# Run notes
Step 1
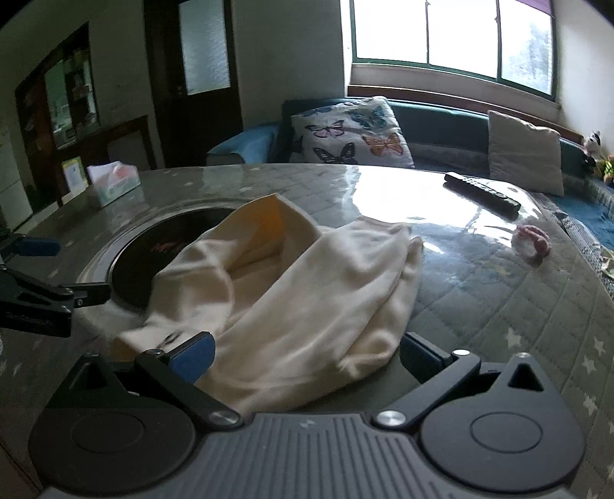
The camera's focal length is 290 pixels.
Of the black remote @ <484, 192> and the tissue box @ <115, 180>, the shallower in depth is the black remote.
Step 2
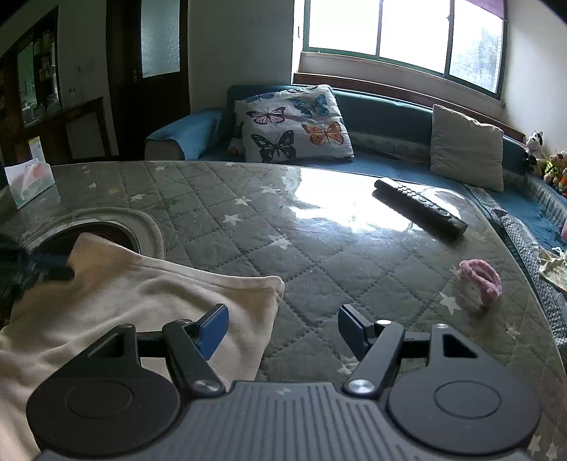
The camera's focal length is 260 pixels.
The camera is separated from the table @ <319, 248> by 0.285 meters.
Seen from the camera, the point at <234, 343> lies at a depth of 0.185 meters.
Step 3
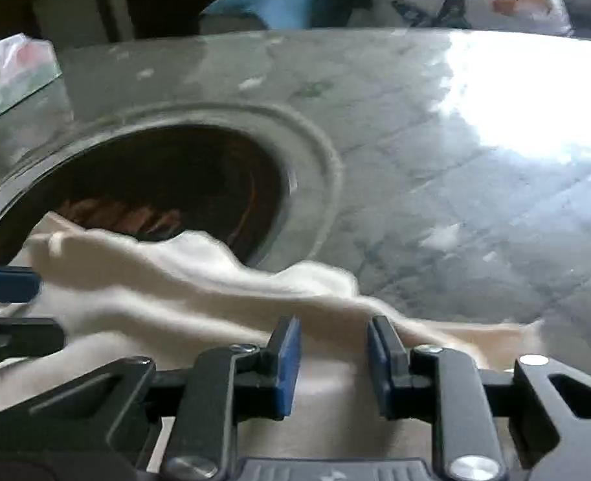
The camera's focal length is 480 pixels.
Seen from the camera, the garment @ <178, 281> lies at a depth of 0.202 meters.
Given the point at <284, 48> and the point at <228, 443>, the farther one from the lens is the point at <284, 48>.
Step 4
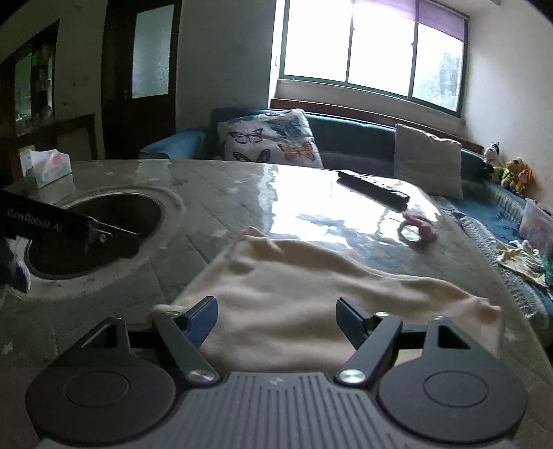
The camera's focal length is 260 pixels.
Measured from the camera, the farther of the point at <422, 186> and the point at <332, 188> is the point at <422, 186>.
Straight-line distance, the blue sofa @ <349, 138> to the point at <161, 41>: 2.123 meters.
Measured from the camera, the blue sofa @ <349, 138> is 1.707 meters away.
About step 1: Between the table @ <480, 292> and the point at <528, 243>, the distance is 0.168 meters.
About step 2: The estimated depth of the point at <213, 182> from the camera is 0.407 meters.
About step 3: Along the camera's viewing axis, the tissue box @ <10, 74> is 0.500 meters out.
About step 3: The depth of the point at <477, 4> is 1.204 meters.
